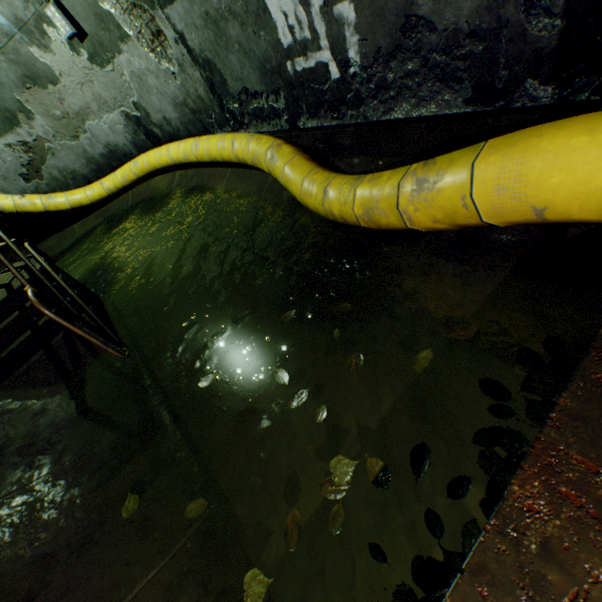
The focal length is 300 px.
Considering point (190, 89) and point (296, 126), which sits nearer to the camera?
point (296, 126)

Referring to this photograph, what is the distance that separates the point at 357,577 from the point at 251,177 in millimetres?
4454

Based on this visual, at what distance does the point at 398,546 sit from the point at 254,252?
2883mm

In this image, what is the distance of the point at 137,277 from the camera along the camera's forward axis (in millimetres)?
4734

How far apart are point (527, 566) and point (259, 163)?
157 inches

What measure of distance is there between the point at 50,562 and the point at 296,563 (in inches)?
61.7

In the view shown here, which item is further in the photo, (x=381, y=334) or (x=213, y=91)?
(x=213, y=91)

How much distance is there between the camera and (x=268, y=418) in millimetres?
2184

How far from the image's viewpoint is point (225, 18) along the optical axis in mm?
3145

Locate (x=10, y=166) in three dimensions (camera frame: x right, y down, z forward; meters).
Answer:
(-6.25, -2.89, 6.48)

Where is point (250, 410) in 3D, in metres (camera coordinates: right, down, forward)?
(-0.38, 0.83, 2.29)

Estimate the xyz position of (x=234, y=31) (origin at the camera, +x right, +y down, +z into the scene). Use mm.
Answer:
(-704, -2861, 3195)

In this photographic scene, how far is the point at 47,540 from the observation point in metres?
1.96

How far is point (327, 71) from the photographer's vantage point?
279 centimetres

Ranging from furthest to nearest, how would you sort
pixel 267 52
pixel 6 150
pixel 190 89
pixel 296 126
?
pixel 6 150, pixel 190 89, pixel 296 126, pixel 267 52

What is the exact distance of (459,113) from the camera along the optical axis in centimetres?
228

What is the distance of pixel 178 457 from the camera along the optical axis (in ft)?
7.04

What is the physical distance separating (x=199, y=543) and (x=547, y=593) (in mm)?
1681

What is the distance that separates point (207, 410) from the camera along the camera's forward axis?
247cm

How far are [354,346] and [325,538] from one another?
3.80 ft

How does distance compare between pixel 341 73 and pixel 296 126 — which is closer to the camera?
pixel 341 73

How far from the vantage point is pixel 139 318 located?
3906 mm

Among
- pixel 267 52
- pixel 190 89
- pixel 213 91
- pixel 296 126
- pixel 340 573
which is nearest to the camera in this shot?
pixel 340 573
